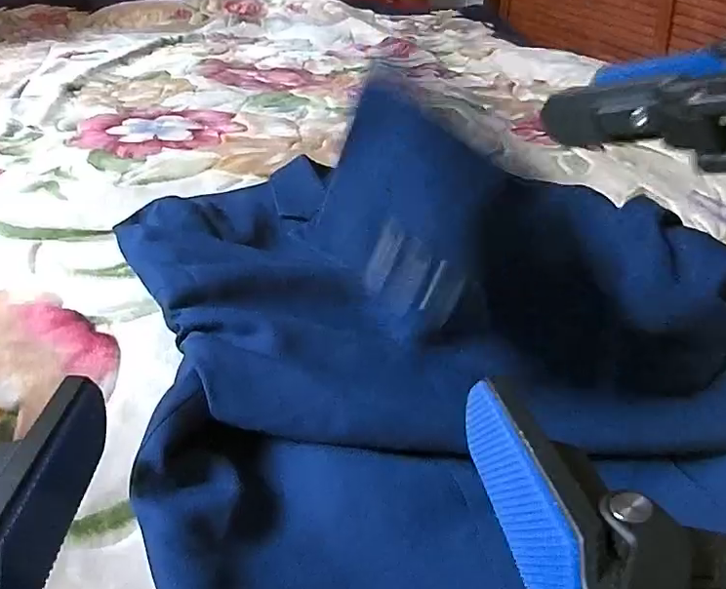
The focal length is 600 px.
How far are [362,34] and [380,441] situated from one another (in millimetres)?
1281

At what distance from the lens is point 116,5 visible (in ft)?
4.147

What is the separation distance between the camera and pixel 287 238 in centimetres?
44.3

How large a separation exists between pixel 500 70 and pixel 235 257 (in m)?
0.889

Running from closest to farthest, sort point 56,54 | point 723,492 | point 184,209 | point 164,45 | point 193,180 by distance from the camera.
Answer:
point 723,492 → point 184,209 → point 193,180 → point 56,54 → point 164,45

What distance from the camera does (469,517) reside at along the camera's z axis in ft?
0.774

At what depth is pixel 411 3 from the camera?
176.6cm

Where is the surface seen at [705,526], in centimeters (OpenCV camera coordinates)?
(15.6, 10.6, 22.7)

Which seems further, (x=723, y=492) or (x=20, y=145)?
(x=20, y=145)

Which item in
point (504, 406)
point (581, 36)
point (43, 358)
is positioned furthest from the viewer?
point (581, 36)

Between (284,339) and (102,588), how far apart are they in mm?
153

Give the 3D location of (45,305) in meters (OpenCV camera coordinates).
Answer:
(-0.196, 0.010, 0.339)

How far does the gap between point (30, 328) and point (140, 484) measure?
0.150 metres

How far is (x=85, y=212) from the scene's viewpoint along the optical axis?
1.465 ft

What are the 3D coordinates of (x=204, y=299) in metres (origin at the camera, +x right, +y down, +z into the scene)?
(-0.086, 0.004, 0.322)

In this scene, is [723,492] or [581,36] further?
[581,36]

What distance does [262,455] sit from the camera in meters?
0.256

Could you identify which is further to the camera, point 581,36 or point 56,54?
point 581,36

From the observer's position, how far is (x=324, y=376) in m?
0.289

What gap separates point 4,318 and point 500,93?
822 millimetres

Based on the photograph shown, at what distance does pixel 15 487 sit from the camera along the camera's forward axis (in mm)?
70

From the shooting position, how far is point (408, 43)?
1.263 metres

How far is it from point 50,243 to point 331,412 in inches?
10.57
